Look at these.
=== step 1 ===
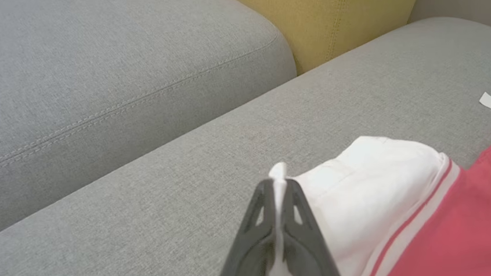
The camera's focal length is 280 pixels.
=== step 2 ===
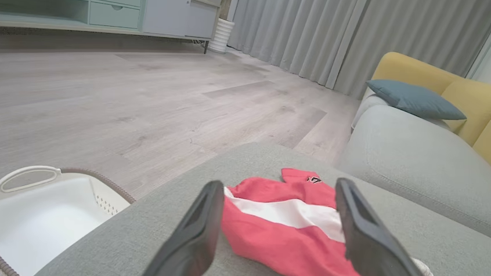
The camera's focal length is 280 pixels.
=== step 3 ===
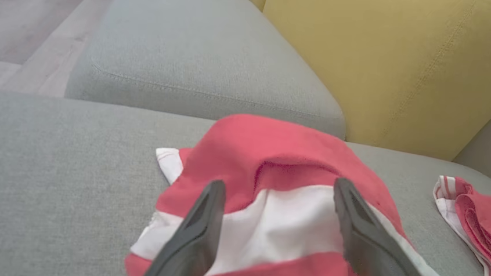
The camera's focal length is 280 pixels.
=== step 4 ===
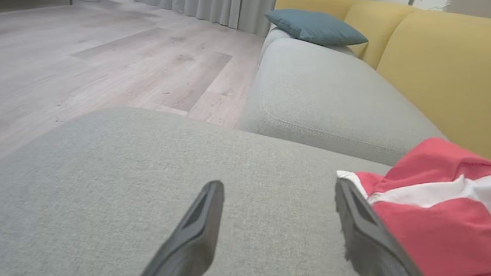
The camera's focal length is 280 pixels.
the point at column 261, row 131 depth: 62 cm
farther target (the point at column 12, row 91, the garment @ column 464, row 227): the point at column 12, row 91
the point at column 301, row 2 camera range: 268 cm
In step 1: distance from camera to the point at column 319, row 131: 26 cm
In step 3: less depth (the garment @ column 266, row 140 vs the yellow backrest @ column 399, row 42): the garment
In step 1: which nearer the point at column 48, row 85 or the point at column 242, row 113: the point at column 242, row 113
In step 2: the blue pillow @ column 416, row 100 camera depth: 159 cm
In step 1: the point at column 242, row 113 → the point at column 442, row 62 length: 28 cm
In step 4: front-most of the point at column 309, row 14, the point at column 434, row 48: the point at column 434, row 48
